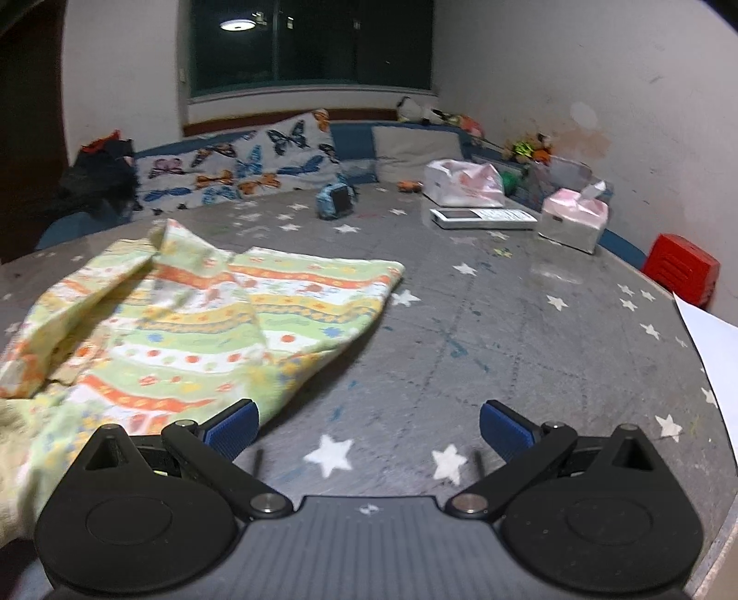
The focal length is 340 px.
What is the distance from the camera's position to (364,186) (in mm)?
593

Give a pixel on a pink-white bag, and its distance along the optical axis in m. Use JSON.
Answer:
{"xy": [463, 183], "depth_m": 0.482}

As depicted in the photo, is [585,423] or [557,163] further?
[557,163]

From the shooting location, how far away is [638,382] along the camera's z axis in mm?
198

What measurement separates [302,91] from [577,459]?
8.967 ft

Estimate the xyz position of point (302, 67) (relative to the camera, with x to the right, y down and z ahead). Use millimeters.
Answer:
(-519, -2004, 2159)

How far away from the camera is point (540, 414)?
18.1cm

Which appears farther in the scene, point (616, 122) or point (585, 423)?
point (616, 122)

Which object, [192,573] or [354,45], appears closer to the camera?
[192,573]

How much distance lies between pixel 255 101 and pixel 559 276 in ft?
8.212

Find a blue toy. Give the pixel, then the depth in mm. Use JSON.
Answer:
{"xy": [334, 200], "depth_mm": 427}

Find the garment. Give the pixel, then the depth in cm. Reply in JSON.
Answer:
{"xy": [193, 323], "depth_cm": 24.8}

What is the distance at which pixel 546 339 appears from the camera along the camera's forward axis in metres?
0.241

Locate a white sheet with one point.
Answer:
[712, 355]

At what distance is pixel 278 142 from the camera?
1.651 m

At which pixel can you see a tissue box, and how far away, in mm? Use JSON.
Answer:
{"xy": [574, 219], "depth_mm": 382}

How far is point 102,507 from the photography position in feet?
0.139

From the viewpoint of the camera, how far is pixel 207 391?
0.604 ft

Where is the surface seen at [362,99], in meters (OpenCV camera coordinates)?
(-0.046, -1.710, 2.283)

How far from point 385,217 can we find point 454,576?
446 mm

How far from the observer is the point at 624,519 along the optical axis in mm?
41

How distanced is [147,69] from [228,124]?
699mm
